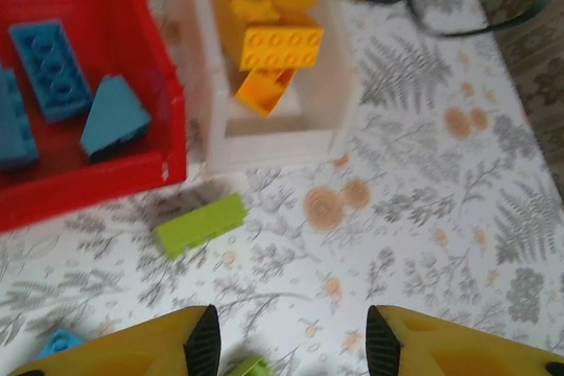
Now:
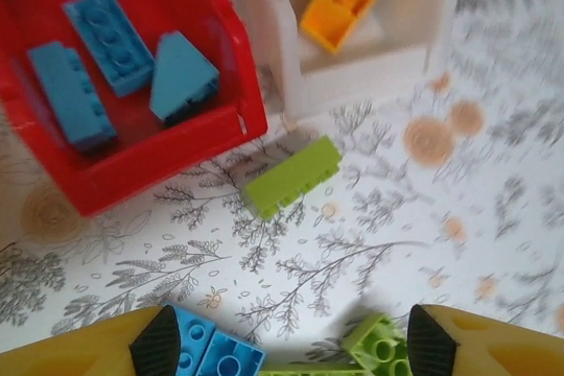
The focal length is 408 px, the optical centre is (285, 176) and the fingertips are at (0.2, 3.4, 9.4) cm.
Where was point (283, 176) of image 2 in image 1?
[193, 222]
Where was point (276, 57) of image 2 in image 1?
[205, 116]
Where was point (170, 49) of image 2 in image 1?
[110, 91]
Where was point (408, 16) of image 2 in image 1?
[323, 102]
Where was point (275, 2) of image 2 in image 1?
[213, 73]
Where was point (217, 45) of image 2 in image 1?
[155, 97]
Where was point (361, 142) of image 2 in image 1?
[267, 201]
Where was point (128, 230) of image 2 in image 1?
[32, 252]
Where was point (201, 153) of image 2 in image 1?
[121, 190]
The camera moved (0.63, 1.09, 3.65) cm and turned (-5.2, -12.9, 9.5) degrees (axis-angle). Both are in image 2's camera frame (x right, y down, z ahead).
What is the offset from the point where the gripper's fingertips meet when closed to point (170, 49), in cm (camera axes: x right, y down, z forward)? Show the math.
Same point in image 1: (110, 91)
Lens distortion: small
With the camera's turn undone = (110, 91) rotated by (5.2, 12.9, -9.5) degrees = (194, 80)
Parallax in y = 80 - 49 = 31 px
Pixels from centre = 80 - 176 = -96 px
Depth = (focal length × move down - pixels from centre × move ahead) / parallax = (408 × 1.09 - (-96) × 3.65) / 31 = (444.72 - (-350.4)) / 31 = 795.12 / 31 = 25.6 cm
Right of the camera = (x - centre x) × depth / focal length = (170 - 285) × 25.6 / 408 = -7.2 cm
Down from the camera = (y - centre y) × depth / focal length = (49 - 176) × 25.6 / 408 = -8.0 cm
From the fingertips = (right, down, depth) - fingertips = (-7.2, -8.0, 25.6) - (0.2, 3.4, 9.4) = (-7.4, -11.4, 16.2) cm
Between the fingers? no
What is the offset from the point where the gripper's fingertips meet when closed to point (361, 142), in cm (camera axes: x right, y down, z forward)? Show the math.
Same point in image 1: (267, 201)
Lens distortion: small
With the camera's turn undone = (267, 201) rotated by (5.2, 12.9, -9.5) degrees = (361, 159)
Parallax in y = 159 - 142 = 17 px
Pixels from centre = 159 - 176 = -17 px
Depth = (focal length × move down - pixels from centre × move ahead) / parallax = (408 × 1.09 - (-17) × 3.65) / 17 = (444.72 - (-62.05)) / 17 = 506.77 / 17 = 29.8 cm
Right of the camera = (x - centre x) × depth / focal length = (361 - 285) × 29.8 / 408 = 5.6 cm
Down from the camera = (y - centre y) × depth / focal length = (142 - 176) × 29.8 / 408 = -2.5 cm
From the fingertips = (right, down, depth) - fingertips = (5.6, -2.5, 29.8) - (0.2, 3.4, 9.4) = (5.4, -5.9, 20.4) cm
Between the fingers? no
